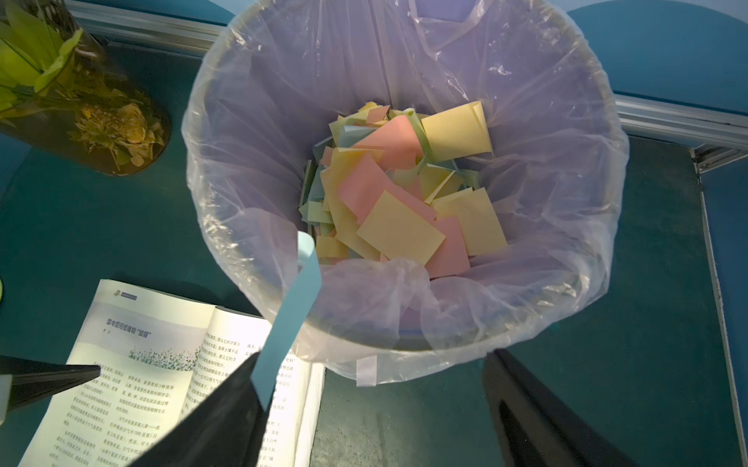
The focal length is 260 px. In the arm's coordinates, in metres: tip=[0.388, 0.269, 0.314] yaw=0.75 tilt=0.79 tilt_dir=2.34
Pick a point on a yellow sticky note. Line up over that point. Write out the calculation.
Yellow sticky note: pixel (396, 230)
Going straight down, the gripper lands at: (375, 363)
Error right in the image ~ 0.019 m
Error up in the image ~ 0.095 m
Image right, in the arm's axes = (cos(yaw), sin(yaw)) = (cos(0.75), sin(0.75)) = (0.732, 0.682)
Image up, in the arm's axes = (-sin(yaw), cos(yaw)) = (-0.682, 0.732)
Move = error right * image right + error up * image up = 0.019 * (0.732, 0.682) + 0.095 * (-0.682, 0.732) = (-0.051, 0.082) m
Target = tip + move = (0.388, 0.269) + (-0.051, 0.082) = (0.337, 0.351) m
Length of the move = sqrt((-0.051)**2 + 0.082**2) = 0.097 m
Lined up already (within 0.02 m)? 0.097 >= 0.02, so no
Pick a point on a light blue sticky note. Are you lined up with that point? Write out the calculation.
Light blue sticky note: pixel (266, 383)
Going straight down, the gripper lands at: (375, 363)
Error right in the image ~ -0.033 m
Error up in the image ~ 0.000 m
Image right, in the arm's axes = (cos(yaw), sin(yaw)) = (cos(0.75), sin(0.75)) = (0.732, 0.682)
Image up, in the arm's axes = (-sin(yaw), cos(yaw)) = (-0.682, 0.732)
Move = error right * image right + error up * image up = -0.033 * (0.732, 0.682) + 0.000 * (-0.682, 0.732) = (-0.024, -0.023) m
Target = tip + move = (0.388, 0.269) + (-0.024, -0.023) = (0.364, 0.246) m
Length of the move = sqrt((-0.024)**2 + (-0.023)**2) = 0.033 m
Lined up (within 0.02 m)? 0.033 >= 0.02, so no
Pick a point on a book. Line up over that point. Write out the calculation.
Book: pixel (167, 344)
Going straight down, the gripper lands at: (375, 363)
Error right in the image ~ -0.286 m
Error up in the image ~ -0.015 m (measured parallel to the ground, though from here the point appears above the landing spot)
Image right, in the arm's axes = (cos(yaw), sin(yaw)) = (cos(0.75), sin(0.75)) = (0.732, 0.682)
Image up, in the arm's axes = (-sin(yaw), cos(yaw)) = (-0.682, 0.732)
Move = error right * image right + error up * image up = -0.286 * (0.732, 0.682) + (-0.015) * (-0.682, 0.732) = (-0.199, -0.206) m
Target = tip + move = (0.388, 0.269) + (-0.199, -0.206) = (0.189, 0.063) m
Length of the move = sqrt((-0.199)**2 + (-0.206)**2) = 0.286 m
Lined up already (within 0.02 m)? 0.286 >= 0.02, so no
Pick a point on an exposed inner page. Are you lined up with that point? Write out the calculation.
Exposed inner page: pixel (141, 334)
Going straight down, the gripper lands at: (375, 363)
Error right in the image ~ -0.328 m
Error up in the image ~ -0.005 m (measured parallel to the ground, though from here the point appears above the landing spot)
Image right, in the arm's axes = (cos(yaw), sin(yaw)) = (cos(0.75), sin(0.75)) = (0.732, 0.682)
Image up, in the arm's axes = (-sin(yaw), cos(yaw)) = (-0.682, 0.732)
Move = error right * image right + error up * image up = -0.328 * (0.732, 0.682) + (-0.005) * (-0.682, 0.732) = (-0.237, -0.227) m
Target = tip + move = (0.388, 0.269) + (-0.237, -0.227) = (0.151, 0.042) m
Length of the move = sqrt((-0.237)**2 + (-0.227)**2) = 0.328 m
Lined up (within 0.02 m)? 0.328 >= 0.02, so no
